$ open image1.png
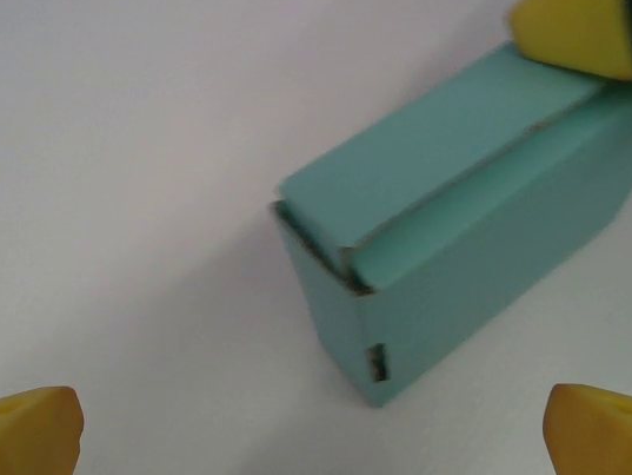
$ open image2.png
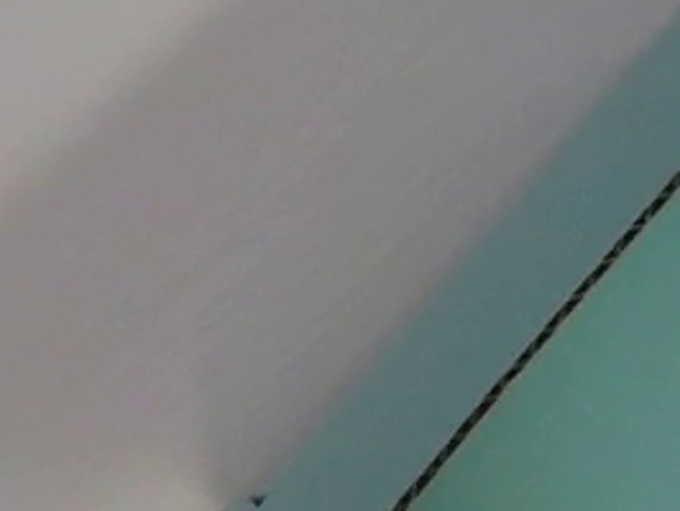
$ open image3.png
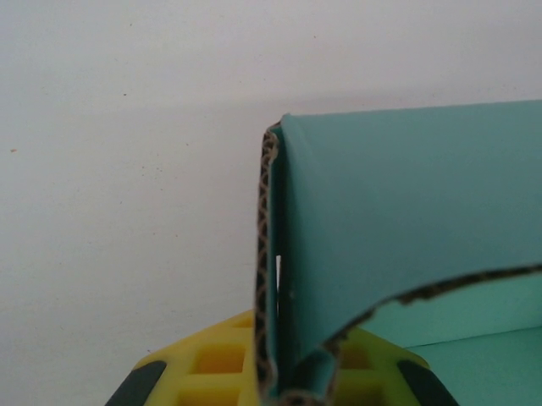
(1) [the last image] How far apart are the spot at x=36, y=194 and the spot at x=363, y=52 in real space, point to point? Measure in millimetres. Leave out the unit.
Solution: 278
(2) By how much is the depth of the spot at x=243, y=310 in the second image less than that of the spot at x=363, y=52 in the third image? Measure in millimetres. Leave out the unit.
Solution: 46
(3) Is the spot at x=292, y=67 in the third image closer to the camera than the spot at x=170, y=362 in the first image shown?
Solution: no
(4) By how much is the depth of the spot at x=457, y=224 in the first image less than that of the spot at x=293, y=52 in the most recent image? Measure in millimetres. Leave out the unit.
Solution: 160
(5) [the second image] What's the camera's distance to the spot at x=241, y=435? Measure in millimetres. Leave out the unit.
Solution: 238
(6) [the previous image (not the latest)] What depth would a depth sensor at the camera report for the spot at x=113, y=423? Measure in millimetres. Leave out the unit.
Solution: 235
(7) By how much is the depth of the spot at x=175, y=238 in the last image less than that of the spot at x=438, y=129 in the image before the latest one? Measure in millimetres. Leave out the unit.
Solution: 51
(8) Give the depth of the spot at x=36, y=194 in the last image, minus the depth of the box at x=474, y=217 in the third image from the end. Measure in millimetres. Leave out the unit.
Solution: 90
